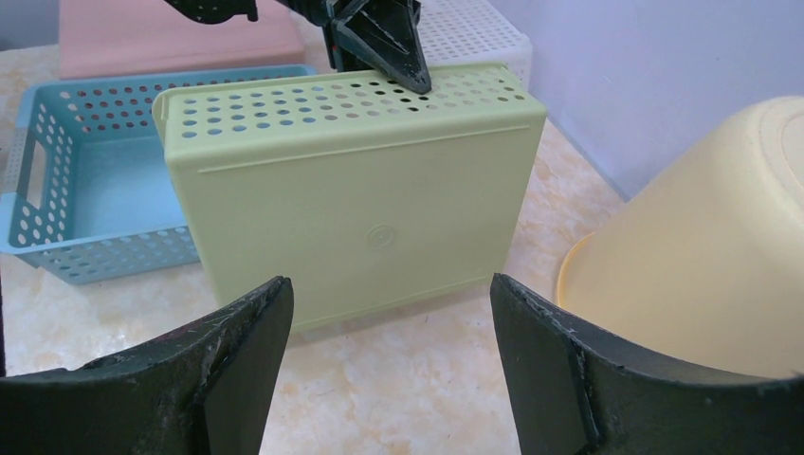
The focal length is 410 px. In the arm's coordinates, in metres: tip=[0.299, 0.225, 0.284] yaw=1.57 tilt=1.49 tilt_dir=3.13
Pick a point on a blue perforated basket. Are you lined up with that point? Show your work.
Blue perforated basket: pixel (107, 246)
Where the gripper would land if lowered straight down: (343, 426)
Offset right in the image ≈ -0.218 m
Offset up in the image ≈ 0.124 m
Image right, in the arm's axes = (cos(yaw), sin(yaw)) = (cos(1.57), sin(1.57)) = (0.001, 1.000)
Image up, in the arm's axes = (-sin(yaw), cos(yaw)) = (-1.000, 0.001)
Move = offset right * image right + offset up * image up = -0.218 * (0.001, 1.000) + 0.124 * (-1.000, 0.001) = (-0.124, -0.218) m
Target = tip + move = (0.299, 0.225) + (-0.124, -0.218) = (0.175, 0.007) m
Distance to move = sqrt((-0.124)^2 + (-0.218)^2) = 0.251 m
Lined up (within 0.02 m)? 0.251 >= 0.02, so no
